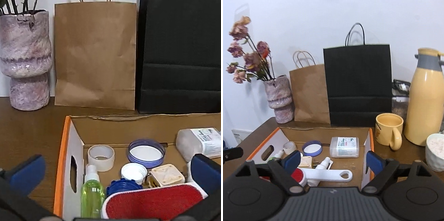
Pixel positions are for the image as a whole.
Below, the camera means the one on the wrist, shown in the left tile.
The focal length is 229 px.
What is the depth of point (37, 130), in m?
0.470
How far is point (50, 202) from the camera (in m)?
0.297
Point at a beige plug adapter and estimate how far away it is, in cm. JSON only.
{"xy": [166, 176], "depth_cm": 31.5}
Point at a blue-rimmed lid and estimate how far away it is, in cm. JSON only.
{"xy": [146, 152], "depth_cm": 40.3}
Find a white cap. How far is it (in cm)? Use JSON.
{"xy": [134, 172], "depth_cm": 34.0}
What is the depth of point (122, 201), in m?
0.246
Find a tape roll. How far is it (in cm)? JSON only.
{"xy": [100, 157], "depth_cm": 37.2}
